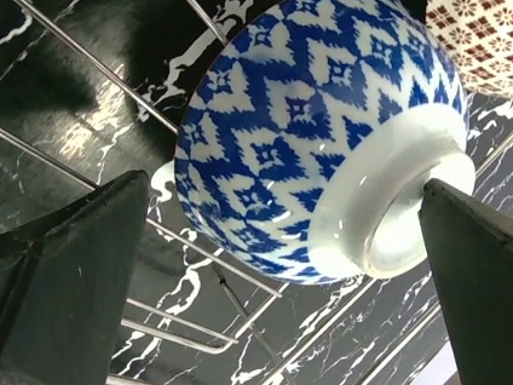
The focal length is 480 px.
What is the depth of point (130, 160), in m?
0.179
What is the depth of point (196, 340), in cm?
25.9
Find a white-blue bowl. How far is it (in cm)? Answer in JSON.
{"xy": [321, 122], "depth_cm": 13.4}
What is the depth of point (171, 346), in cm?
25.0
